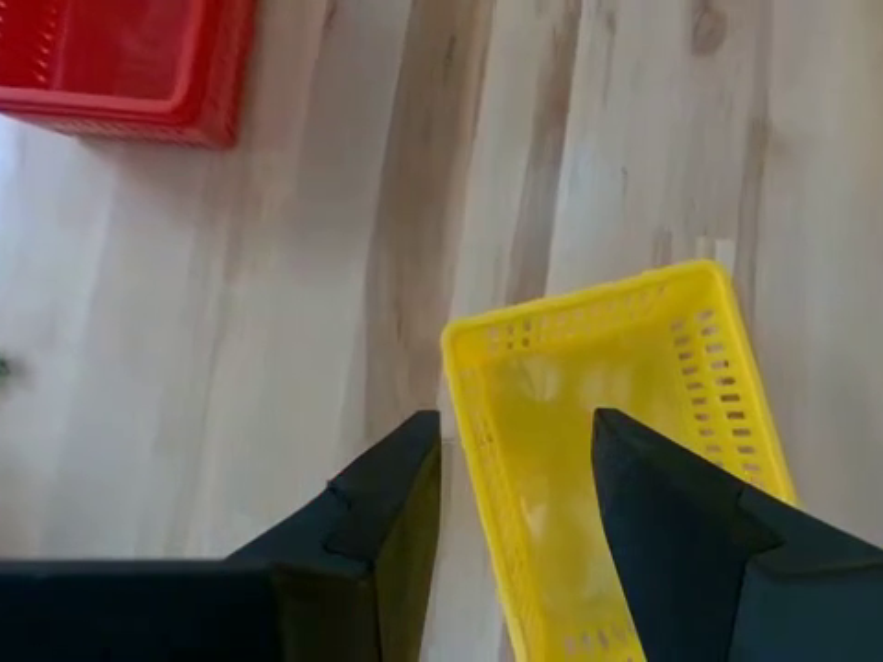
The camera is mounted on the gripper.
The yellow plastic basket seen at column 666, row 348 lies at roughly 28.0 cm from the camera.
